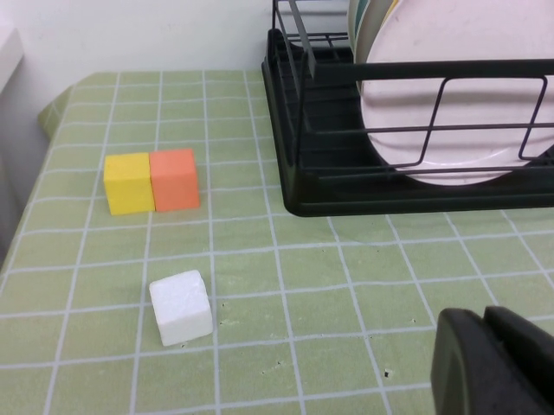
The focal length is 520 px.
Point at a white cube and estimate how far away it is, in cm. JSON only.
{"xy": [179, 297], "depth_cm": 34.0}
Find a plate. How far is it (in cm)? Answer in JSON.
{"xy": [421, 29], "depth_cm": 42.0}
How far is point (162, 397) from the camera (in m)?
0.318
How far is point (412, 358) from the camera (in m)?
0.341
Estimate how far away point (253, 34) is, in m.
0.666
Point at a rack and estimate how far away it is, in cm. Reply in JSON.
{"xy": [333, 175], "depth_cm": 43.7}
